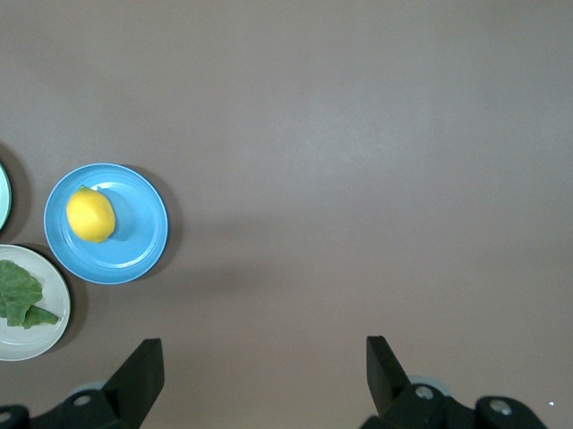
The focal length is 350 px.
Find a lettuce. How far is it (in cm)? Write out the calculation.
Position in the image: (21, 290)
Endpoints: (29, 273), (29, 327)
Size in the image = 327 − 273 = 54 px
True size ≈ 9.1 cm
Depth = focal length × true size / size in the image = 350 × 9.1 / 54 = 59.0 cm
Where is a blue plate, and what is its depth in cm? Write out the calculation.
Position in the image: (120, 259)
Endpoints: (44, 223), (167, 223)
Size in the image = 167 − 44 = 123 px
True size ≈ 19.7 cm
Depth = focal length × true size / size in the image = 350 × 19.7 / 123 = 56.1 cm
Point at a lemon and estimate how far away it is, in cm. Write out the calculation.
Position in the image: (88, 210)
Endpoints: (71, 196), (109, 234)
Size in the image = √((109 − 71)² + (234 − 196)²) = 54 px
True size ≈ 7.7 cm
Depth = focal length × true size / size in the image = 350 × 7.7 / 54 = 49.9 cm
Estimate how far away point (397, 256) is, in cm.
59.1
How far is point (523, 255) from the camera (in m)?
0.594
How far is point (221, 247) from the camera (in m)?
0.585
